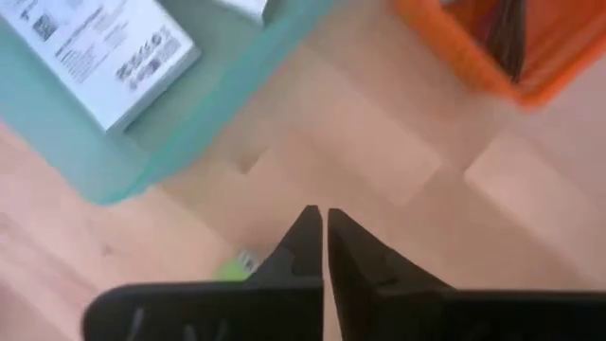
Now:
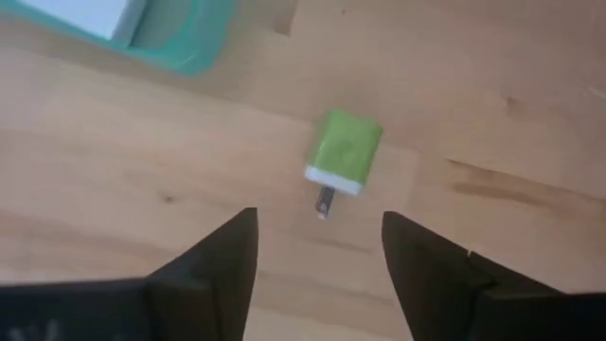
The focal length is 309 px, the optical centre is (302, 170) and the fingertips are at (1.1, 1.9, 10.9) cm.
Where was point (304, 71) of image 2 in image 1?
[245, 205]
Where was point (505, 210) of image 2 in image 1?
out of view
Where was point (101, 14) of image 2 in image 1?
[110, 109]
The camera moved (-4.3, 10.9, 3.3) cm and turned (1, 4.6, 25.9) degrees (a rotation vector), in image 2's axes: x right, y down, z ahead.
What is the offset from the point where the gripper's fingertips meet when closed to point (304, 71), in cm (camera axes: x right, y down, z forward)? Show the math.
In image 1: (245, 205)
Lens distortion: small
Corrected for the turn = (245, 205) rotated by (-1, -4.6, -25.9) degrees = (242, 238)
Parallax in y = 238 - 71 = 167 px
Pixels from centre = 238 - 170 = 68 px
Depth = (focal length · move down - pixels from centre · move ahead) / parallax = (309 · 10.9 - 68 · 3.3) / 167 = (3368.1 - 224.4) / 167 = 3143.7 / 167 = 18.8 cm
Right of the camera = (x - centre x) · depth / focal length = (304 - 302) · 18.8 / 309 = 0.1 cm
Down from the camera = (y - centre y) · depth / focal length = (71 - 170) · 18.8 / 309 = -6.0 cm
Offset = (right, down, depth) - fingertips = (0.1, -6.0, 18.8) - (1.1, 1.9, 10.9) = (-1.0, -7.9, 7.9) cm
Between the fingers? no
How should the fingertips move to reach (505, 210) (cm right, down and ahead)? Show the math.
In image 1: out of view, so can't triangulate
Depth by eye ≈ 19.8 cm
Right of the camera ≈ 13.2 cm
Down from the camera ≈ 2.6 cm
Offset = (right, down, depth) - fingertips = (13.2, 2.6, 19.8) - (1.1, 1.9, 10.9) = (12.1, 0.7, 8.9) cm
Between the fingers? no
